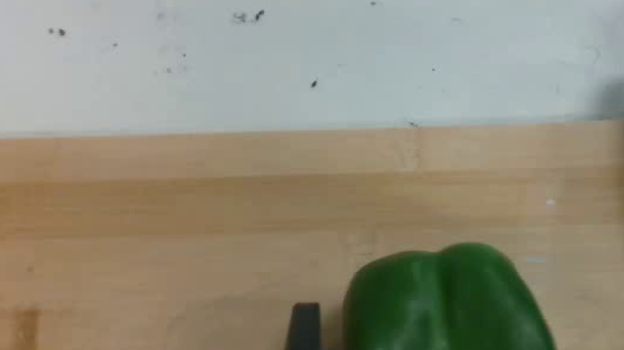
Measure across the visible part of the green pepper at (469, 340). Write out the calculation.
True span ≈ 5.9 cm
Opposite edges: (345, 345), (551, 337)
Span in the image = √((551 - 345)² + (345 - 337)²) = 206 px
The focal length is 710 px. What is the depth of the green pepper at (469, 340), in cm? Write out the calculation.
Distance from the camera = focal length · true span / span in the image = 710 · 5.9 / 206 = 20.3 cm
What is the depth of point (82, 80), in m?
0.31
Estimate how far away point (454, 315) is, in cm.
20.7
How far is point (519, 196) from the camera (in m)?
0.28
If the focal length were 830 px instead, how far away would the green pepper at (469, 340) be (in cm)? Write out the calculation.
Distance from the camera = focal length · true span / span in the image = 830 · 5.9 / 206 = 23.8 cm
